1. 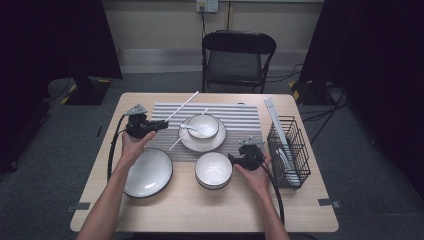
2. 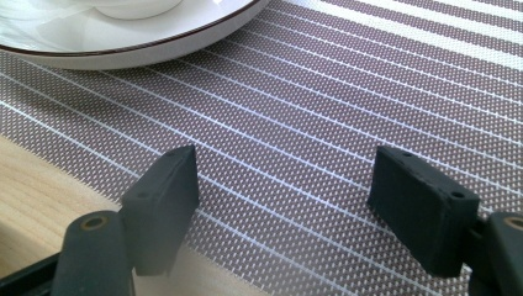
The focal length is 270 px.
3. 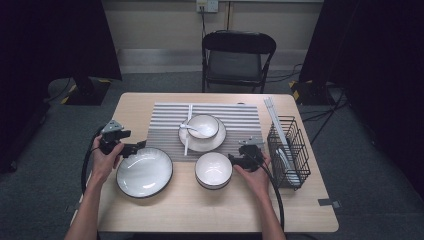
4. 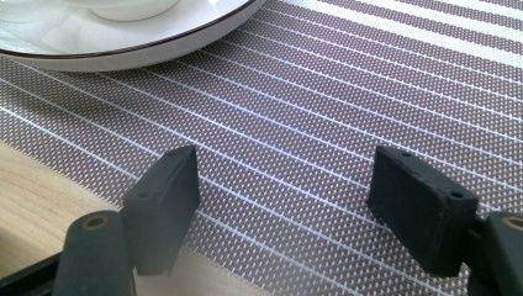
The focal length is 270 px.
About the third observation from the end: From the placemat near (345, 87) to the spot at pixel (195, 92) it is 7.6 cm.
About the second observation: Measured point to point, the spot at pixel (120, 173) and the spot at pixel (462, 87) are 16.8 cm apart.
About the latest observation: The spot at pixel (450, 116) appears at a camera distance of 12.5 cm.
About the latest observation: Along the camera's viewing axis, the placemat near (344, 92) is 13.3 cm out.
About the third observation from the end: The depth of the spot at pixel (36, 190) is 10.9 cm.
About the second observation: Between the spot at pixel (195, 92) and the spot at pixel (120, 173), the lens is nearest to the spot at pixel (120, 173).
